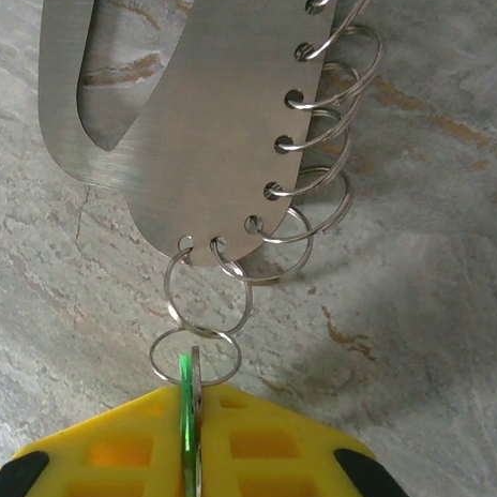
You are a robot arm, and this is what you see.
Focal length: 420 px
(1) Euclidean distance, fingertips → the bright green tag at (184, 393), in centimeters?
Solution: 1.6
